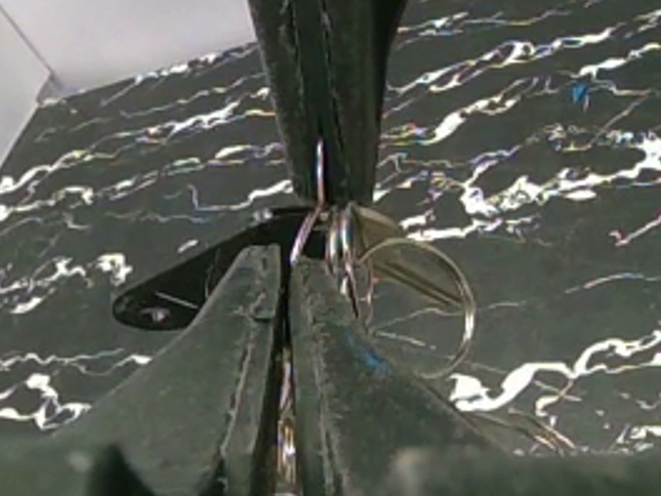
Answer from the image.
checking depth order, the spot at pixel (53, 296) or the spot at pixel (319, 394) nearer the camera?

The spot at pixel (319, 394).

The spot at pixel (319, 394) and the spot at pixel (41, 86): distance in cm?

97.6 centimetres.

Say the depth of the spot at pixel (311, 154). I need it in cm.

15.6 centimetres.

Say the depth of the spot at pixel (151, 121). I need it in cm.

86.4 centimetres.

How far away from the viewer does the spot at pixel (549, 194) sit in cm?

59.0 centimetres.

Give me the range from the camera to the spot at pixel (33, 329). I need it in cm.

73.0 centimetres.

